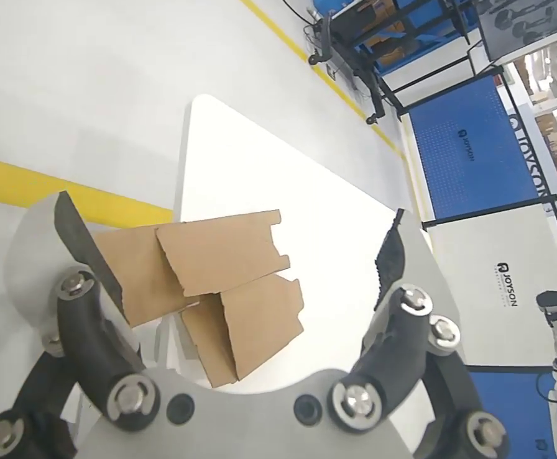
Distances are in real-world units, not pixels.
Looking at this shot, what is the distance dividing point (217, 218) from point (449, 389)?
0.261 meters

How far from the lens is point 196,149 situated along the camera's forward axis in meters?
0.318

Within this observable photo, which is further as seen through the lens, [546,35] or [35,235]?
[546,35]

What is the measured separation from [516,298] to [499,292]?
0.446 ft

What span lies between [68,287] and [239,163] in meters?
0.294

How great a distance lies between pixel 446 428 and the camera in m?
0.076

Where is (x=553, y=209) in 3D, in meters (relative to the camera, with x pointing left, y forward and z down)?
(-2.523, 2.821, -0.179)

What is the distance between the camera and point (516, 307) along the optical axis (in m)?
2.863

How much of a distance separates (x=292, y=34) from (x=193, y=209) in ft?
7.270

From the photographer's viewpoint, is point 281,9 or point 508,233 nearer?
point 281,9

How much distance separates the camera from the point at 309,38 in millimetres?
2242

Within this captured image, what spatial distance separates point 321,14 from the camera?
2.550 metres

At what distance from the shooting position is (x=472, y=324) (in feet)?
10.114

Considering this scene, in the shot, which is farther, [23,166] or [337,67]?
[337,67]

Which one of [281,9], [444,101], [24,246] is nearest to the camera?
[24,246]

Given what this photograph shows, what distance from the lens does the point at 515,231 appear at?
2953 mm

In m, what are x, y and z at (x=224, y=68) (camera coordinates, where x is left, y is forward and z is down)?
(0.256, 1.345, -0.776)

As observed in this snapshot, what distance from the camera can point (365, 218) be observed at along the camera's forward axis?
0.657 metres

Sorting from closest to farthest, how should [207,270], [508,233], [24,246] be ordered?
[24,246]
[207,270]
[508,233]

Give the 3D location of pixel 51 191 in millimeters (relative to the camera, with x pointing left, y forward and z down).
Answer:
(587, 698, -94)

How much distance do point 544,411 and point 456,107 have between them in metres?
3.061

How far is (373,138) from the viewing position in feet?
9.327

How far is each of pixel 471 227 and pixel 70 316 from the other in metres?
3.745
